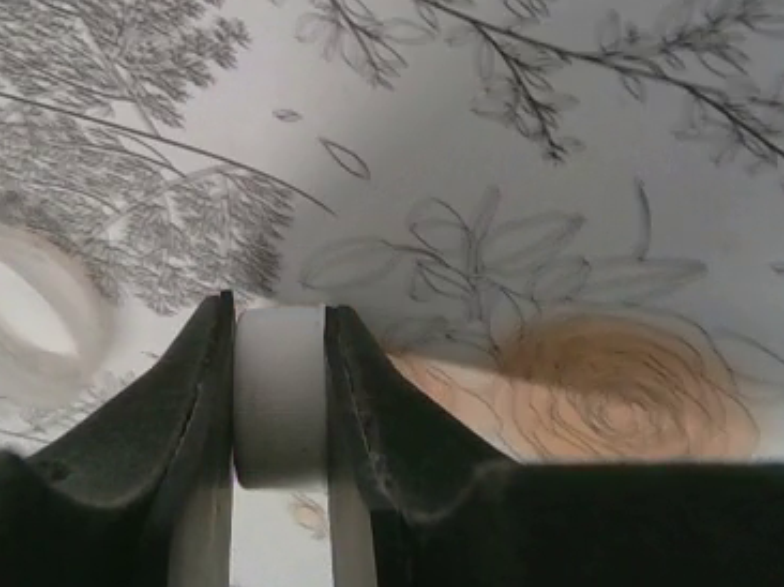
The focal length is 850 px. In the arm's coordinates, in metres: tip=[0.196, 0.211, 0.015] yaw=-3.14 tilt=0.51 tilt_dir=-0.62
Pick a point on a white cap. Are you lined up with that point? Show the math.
White cap: pixel (279, 399)
Where the gripper would land: (294, 304)
Offset right in the image ≈ 0.009 m
Offset up in the image ≈ 0.002 m
Image right, in the arm's axes = (cos(yaw), sin(yaw)) = (cos(-3.14), sin(-3.14)) = (-1.000, -0.002)
Image up, in the arm's axes = (-sin(yaw), cos(yaw)) = (0.002, -1.000)
Move = offset right × image right + offset up × image up = 0.009 × (-1.000, -0.002) + 0.002 × (0.002, -1.000) = (-0.009, -0.002) m
New position = tip + move = (0.196, 0.211) + (-0.009, -0.002) = (0.187, 0.209) m
Distance to move = √((-0.009)² + (-0.002)²) = 0.009 m
Lined up (within 0.02 m)? 0.009 < 0.02, so yes
